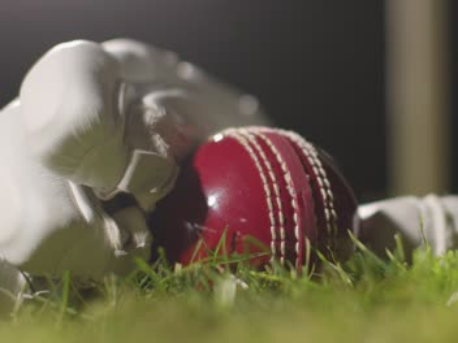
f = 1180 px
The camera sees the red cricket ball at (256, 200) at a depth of 425mm.
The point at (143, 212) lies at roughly 435mm from the camera.
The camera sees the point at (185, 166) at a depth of 446mm.
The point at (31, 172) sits 416mm from the camera.
